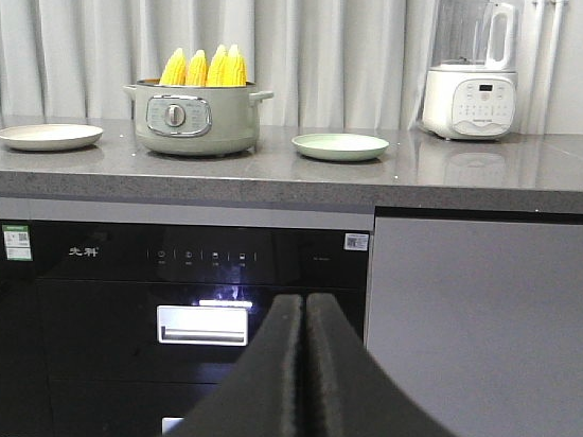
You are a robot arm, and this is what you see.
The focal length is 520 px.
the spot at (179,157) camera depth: 101 centimeters
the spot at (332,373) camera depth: 8 centimeters
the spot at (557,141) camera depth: 132 centimeters
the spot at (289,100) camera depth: 146 centimeters
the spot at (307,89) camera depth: 147 centimeters
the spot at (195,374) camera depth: 102 centimeters
